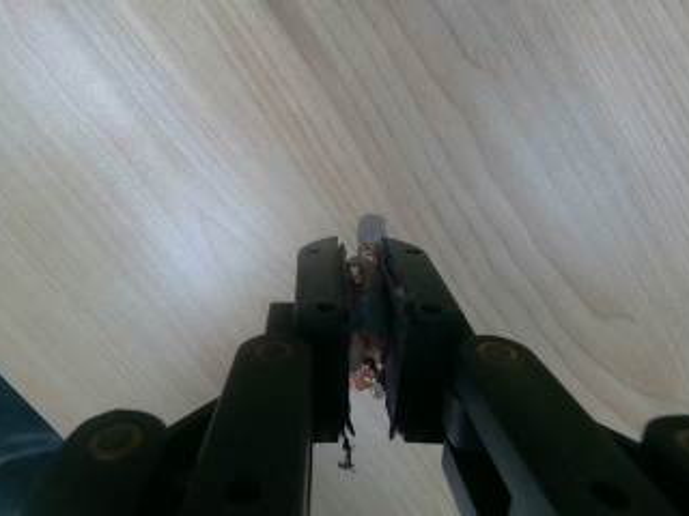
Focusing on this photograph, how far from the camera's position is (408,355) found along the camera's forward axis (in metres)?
0.078

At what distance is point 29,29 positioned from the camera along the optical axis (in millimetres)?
176

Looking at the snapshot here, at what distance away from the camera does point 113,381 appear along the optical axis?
216mm

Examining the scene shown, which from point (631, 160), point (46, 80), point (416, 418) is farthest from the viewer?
point (631, 160)

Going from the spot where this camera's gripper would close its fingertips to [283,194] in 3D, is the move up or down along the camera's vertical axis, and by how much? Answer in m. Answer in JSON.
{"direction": "up", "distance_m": 0.034}

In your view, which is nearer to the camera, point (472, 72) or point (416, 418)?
point (416, 418)

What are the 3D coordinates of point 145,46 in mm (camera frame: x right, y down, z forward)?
(-80, -85, 181)

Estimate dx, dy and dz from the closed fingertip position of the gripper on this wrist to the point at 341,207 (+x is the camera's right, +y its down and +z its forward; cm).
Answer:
(-0.2, -2.8, 9.1)

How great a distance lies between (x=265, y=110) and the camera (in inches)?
7.52

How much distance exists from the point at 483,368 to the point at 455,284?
150mm

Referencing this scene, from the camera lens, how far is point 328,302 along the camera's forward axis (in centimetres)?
8.2

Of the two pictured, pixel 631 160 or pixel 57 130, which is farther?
pixel 631 160

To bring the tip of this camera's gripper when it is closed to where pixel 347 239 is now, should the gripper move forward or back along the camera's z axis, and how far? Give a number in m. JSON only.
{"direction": "forward", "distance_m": 0.095}

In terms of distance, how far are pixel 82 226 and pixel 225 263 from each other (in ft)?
0.210

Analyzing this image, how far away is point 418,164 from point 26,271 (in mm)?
180

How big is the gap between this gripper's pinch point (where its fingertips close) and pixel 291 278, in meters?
0.100

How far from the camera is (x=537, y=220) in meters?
0.211

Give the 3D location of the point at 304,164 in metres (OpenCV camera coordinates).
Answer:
(-0.017, -0.040, 0.198)

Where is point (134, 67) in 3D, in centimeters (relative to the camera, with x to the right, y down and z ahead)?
(-8.5, -7.7, 18.3)

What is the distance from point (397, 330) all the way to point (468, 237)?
0.450 ft

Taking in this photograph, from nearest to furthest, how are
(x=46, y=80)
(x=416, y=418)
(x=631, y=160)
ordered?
(x=416, y=418) → (x=46, y=80) → (x=631, y=160)

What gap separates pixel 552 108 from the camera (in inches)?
7.85

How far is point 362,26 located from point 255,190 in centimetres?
7.9

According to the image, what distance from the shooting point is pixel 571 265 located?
21.8 centimetres

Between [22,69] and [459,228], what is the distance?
0.637 feet

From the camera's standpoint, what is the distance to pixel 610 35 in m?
0.194
